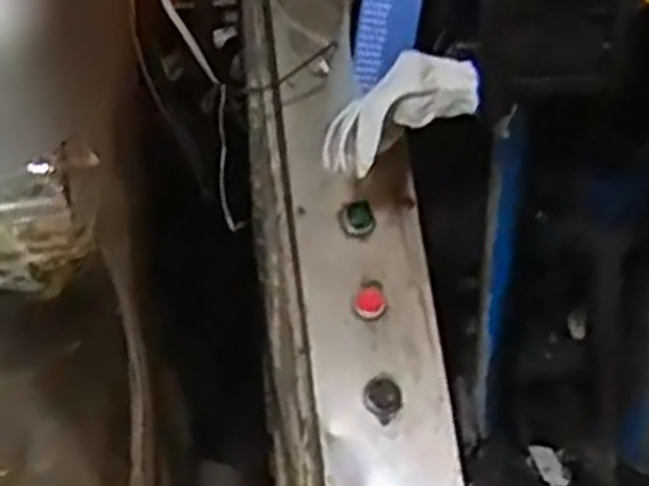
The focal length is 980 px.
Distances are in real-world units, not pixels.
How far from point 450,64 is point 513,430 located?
776 mm

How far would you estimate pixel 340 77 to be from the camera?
0.934 m

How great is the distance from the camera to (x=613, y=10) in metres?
0.756

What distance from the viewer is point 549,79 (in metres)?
0.915

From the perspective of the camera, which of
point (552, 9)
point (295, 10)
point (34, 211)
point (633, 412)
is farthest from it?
point (295, 10)

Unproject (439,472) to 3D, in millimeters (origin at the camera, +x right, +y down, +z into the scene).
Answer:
(103, 206, 875)

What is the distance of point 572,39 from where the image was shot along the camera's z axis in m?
0.829

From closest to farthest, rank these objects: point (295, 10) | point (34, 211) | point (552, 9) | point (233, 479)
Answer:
point (34, 211)
point (552, 9)
point (295, 10)
point (233, 479)

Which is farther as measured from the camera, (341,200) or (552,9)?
(341,200)

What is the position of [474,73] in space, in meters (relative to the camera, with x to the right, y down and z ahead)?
(0.119, -0.135, 0.776)

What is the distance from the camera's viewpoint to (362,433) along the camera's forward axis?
2.930ft

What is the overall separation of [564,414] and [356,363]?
0.580 m

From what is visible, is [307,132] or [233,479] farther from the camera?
[233,479]

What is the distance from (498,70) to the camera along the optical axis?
3.167 feet

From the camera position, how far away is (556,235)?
1.225 m

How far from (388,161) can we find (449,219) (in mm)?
259

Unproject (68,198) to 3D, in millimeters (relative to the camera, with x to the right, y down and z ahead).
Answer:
(-140, -25, 542)

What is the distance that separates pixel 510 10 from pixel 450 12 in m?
0.108

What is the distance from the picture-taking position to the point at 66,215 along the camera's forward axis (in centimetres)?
54.7

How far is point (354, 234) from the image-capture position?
3.130ft

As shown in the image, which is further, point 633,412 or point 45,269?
point 633,412

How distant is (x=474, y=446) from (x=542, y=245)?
0.350 meters

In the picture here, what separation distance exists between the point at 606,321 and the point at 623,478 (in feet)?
0.514
